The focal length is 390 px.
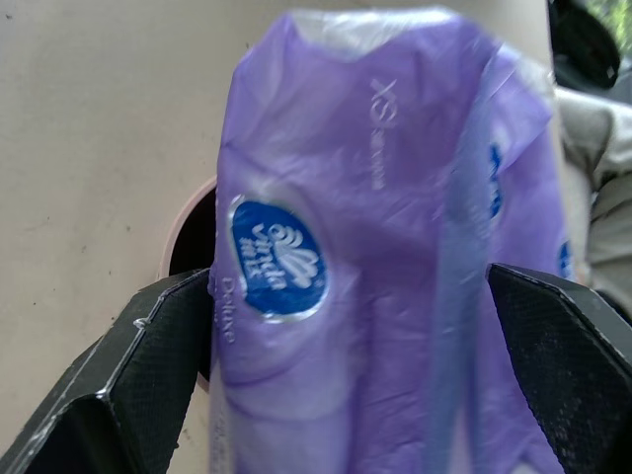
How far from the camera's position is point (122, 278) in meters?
0.187

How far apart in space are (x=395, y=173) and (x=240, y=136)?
0.128 feet

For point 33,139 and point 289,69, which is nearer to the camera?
point 289,69

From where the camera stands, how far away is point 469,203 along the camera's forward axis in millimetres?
96

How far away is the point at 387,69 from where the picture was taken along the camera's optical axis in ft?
0.313

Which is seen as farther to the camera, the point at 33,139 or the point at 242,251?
the point at 33,139

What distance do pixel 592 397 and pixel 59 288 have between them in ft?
0.644

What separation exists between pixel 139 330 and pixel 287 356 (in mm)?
31

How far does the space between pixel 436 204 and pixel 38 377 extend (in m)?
0.179

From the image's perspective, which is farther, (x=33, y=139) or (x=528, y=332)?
(x=33, y=139)

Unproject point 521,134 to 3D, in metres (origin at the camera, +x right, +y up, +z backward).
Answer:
(0.065, 0.032, -0.120)

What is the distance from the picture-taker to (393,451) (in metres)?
0.091

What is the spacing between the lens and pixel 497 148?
0.367ft

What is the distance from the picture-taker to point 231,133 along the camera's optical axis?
0.312ft

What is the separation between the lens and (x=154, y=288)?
0.081m

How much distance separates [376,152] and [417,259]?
0.028 meters

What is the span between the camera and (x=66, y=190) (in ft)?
0.605

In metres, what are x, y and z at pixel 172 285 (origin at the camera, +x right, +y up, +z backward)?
(-0.029, -0.010, -0.082)

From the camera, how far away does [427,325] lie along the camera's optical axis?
9.3 centimetres

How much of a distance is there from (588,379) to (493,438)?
4.7 cm

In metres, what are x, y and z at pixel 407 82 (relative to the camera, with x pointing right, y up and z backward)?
(0.024, 0.038, -0.096)
